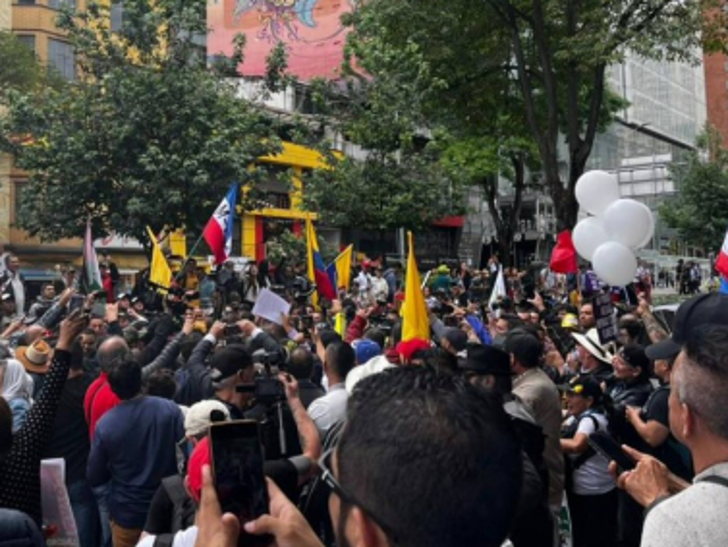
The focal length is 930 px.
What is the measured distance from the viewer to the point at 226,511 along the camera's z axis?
6.66ft

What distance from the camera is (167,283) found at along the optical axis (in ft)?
42.8

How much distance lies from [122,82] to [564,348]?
14.0 metres

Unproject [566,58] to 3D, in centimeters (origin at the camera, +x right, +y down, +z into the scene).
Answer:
(383, -406, 1765)

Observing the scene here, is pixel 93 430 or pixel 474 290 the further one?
pixel 474 290

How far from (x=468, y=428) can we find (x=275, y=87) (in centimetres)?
2370

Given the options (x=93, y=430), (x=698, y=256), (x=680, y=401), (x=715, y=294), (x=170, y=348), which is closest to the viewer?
(x=680, y=401)

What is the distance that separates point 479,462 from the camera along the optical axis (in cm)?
179

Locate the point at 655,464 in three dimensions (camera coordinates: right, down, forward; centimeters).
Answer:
(86, 56, 280)

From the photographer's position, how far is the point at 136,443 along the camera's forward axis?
5.64 metres

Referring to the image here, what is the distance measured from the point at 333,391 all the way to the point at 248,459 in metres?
4.03

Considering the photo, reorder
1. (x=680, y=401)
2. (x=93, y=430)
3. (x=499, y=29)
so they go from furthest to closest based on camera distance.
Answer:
1. (x=499, y=29)
2. (x=93, y=430)
3. (x=680, y=401)

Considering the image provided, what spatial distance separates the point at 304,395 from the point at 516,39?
13519 mm

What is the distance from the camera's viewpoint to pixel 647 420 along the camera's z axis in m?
4.81

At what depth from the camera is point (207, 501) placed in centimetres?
202

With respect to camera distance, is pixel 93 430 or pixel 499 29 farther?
pixel 499 29

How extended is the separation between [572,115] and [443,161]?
13494mm

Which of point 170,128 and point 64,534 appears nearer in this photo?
point 64,534

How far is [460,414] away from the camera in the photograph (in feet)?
6.07

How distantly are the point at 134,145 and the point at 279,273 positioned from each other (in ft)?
16.8

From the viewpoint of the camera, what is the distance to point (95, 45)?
73.2ft

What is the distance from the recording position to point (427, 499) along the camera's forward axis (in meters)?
1.73

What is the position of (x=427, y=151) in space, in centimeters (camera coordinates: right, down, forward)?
(204, -393, 2998)
